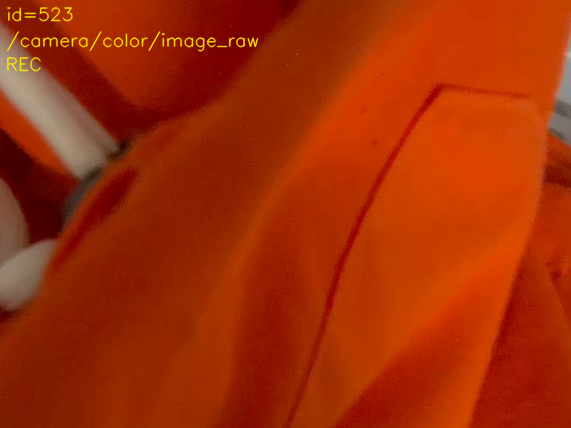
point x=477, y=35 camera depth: 3.3 inches
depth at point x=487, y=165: 3.6 inches
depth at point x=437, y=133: 3.4 inches
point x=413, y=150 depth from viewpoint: 3.3 inches
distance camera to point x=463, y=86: 3.4 inches
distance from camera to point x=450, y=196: 3.5 inches
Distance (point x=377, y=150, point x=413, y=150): 0.3 inches
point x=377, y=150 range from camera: 3.2 inches
